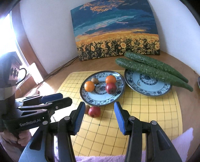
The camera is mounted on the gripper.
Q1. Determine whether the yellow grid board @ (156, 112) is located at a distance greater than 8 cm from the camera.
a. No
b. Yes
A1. b

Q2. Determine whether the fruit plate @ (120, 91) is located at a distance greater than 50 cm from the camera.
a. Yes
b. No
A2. b

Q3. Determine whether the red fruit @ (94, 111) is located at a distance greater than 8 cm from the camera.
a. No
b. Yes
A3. b

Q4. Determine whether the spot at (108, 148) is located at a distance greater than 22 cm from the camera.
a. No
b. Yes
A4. a

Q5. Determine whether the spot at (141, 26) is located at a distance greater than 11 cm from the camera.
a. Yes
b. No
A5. a

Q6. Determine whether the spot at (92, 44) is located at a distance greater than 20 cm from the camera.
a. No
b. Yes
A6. b

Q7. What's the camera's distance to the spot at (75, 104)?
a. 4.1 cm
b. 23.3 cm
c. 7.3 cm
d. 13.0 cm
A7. b

